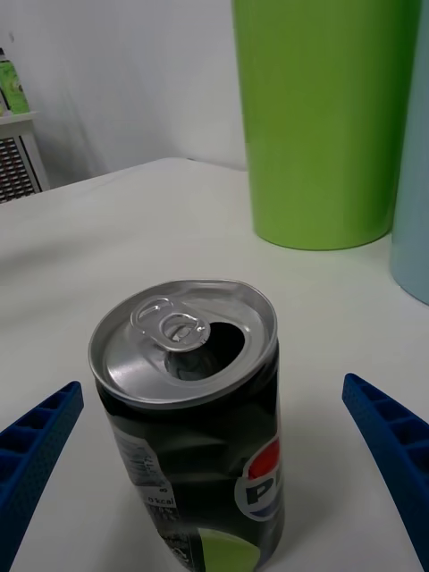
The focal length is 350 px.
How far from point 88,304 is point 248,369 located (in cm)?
25.7

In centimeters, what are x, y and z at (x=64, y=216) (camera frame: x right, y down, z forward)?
(-22.5, -11.1, 54.0)

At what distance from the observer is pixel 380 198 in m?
0.32

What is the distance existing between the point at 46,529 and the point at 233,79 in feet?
1.94

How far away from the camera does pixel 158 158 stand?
0.86 meters

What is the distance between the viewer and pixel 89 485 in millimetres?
169

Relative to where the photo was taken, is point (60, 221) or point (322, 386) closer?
point (322, 386)

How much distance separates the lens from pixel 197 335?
97mm

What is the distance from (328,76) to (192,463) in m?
0.28

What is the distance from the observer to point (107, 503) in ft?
0.53

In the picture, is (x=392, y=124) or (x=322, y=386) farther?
(x=392, y=124)

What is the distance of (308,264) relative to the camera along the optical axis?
1.049 ft

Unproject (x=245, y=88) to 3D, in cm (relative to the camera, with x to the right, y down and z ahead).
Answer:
(3.0, -17.5, 30.3)

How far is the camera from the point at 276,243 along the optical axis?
1.174ft

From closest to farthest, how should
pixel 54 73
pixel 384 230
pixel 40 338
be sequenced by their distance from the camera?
pixel 40 338, pixel 384 230, pixel 54 73

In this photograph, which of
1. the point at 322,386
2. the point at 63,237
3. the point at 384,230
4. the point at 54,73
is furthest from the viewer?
the point at 54,73

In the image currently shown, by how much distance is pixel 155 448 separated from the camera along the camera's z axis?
89 millimetres

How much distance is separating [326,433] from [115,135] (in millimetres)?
1036

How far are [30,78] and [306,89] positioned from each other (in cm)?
170.4

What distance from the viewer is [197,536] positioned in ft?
0.37

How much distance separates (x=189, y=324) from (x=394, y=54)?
0.899ft

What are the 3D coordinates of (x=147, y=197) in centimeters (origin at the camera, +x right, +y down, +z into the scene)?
(-10.1, -14.7, 56.5)

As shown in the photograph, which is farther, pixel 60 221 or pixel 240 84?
pixel 60 221
